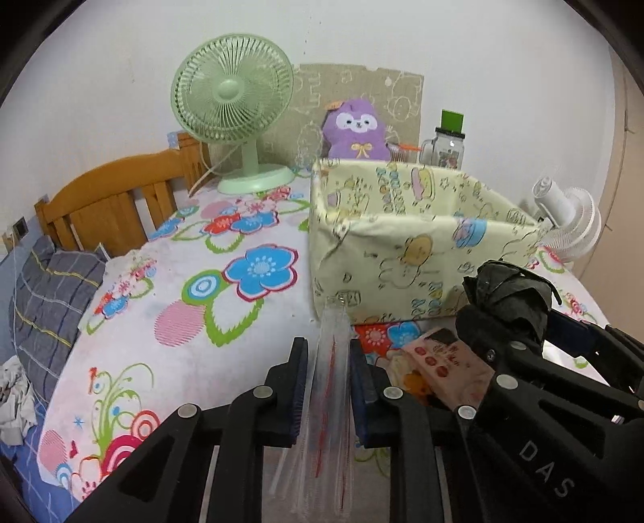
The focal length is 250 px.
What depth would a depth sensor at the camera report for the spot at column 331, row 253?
144 mm
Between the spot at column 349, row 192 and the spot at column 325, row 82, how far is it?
422 mm
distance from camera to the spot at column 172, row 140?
496 mm
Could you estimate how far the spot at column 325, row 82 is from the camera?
455 mm
